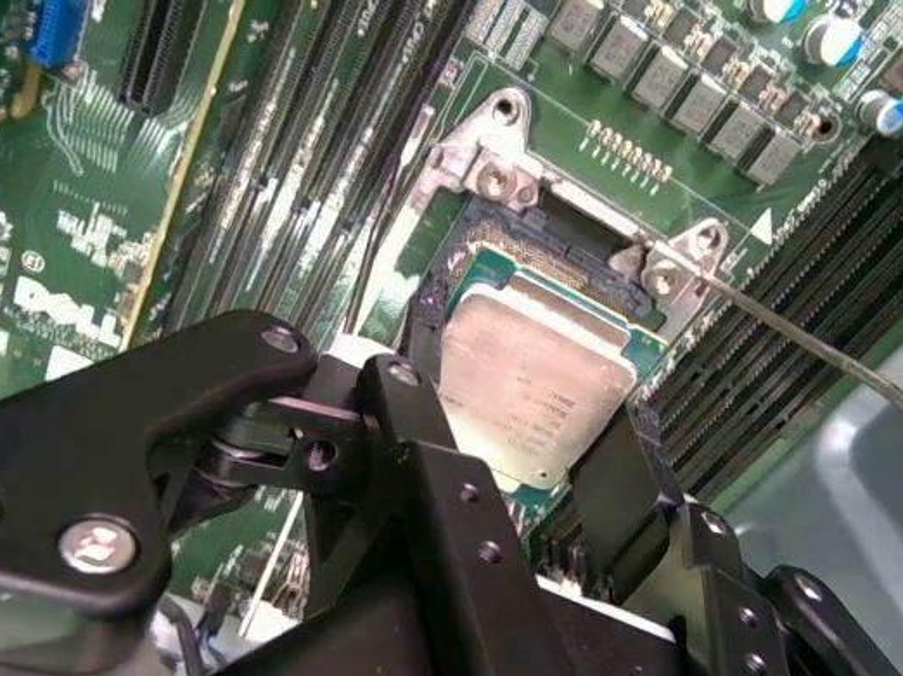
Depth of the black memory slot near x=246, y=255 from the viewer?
The camera depth at the black memory slot near x=246, y=255 is 16.2 centimetres.
